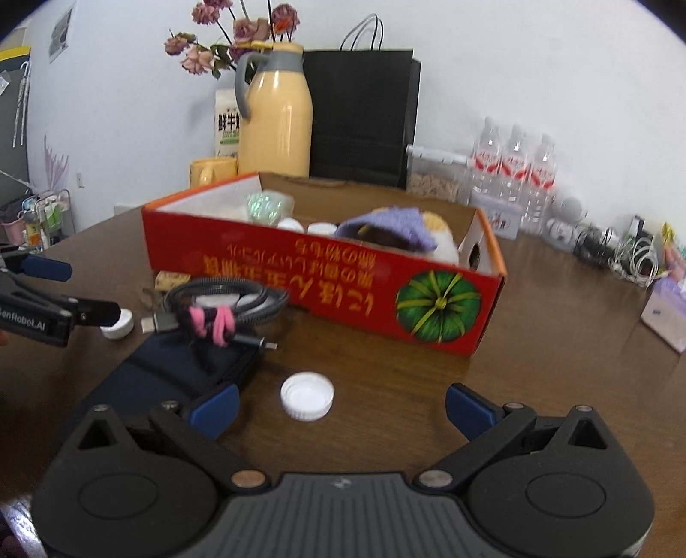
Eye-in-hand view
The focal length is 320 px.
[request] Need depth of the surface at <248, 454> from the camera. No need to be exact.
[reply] 15cm.
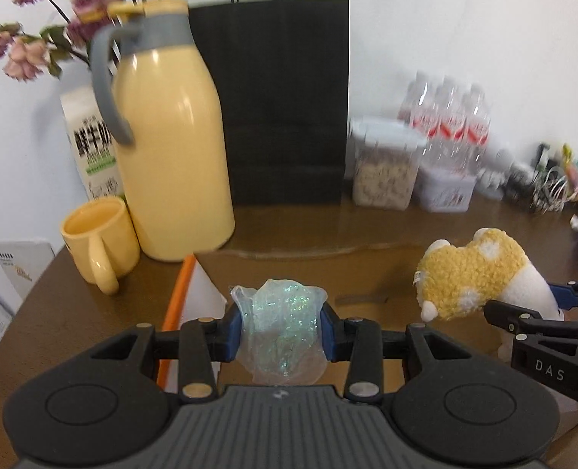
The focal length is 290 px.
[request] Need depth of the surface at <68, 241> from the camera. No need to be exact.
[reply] 26cm.
